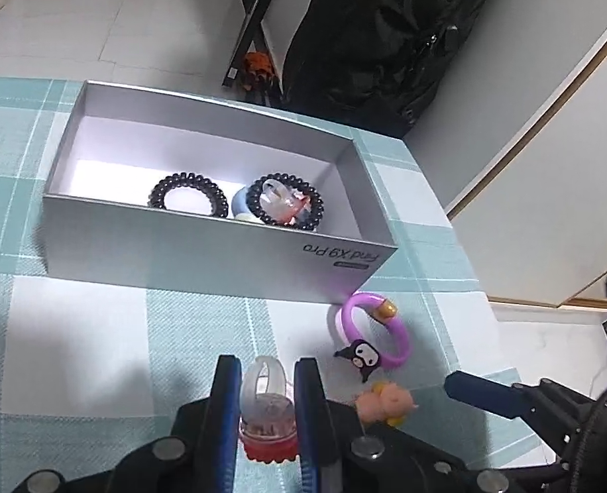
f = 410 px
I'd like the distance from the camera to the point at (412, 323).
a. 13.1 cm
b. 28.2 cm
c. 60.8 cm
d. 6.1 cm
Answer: b
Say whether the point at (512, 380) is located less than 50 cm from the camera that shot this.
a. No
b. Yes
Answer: b
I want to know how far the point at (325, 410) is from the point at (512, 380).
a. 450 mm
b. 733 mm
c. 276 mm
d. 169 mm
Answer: c
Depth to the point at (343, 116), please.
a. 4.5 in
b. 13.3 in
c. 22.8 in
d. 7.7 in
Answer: c
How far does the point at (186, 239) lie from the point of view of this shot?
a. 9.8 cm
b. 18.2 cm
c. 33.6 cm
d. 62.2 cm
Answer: b
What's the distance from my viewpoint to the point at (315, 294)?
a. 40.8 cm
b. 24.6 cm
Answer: b
